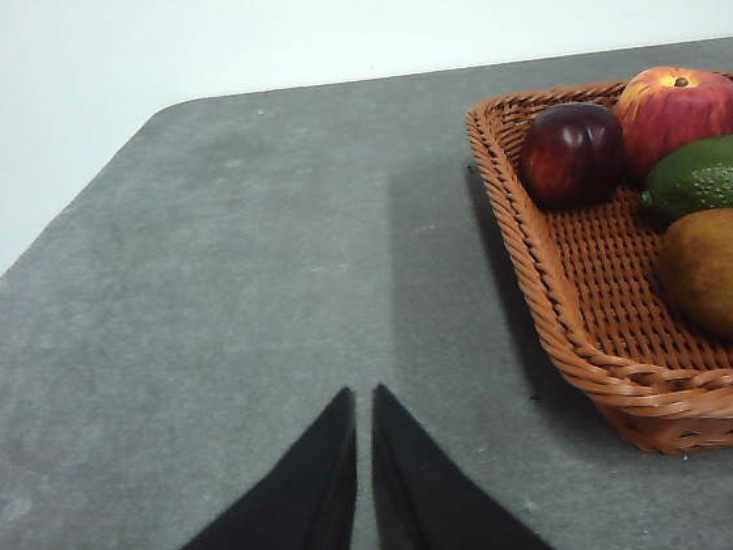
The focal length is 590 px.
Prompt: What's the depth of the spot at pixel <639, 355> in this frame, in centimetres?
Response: 27.1

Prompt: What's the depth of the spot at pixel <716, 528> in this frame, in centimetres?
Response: 21.2

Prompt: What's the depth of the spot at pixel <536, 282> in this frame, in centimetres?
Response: 24.7

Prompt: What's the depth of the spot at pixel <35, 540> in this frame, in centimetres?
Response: 24.1

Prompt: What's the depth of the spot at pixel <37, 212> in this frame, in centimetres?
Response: 80.2

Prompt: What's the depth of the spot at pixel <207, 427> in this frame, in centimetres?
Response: 27.9

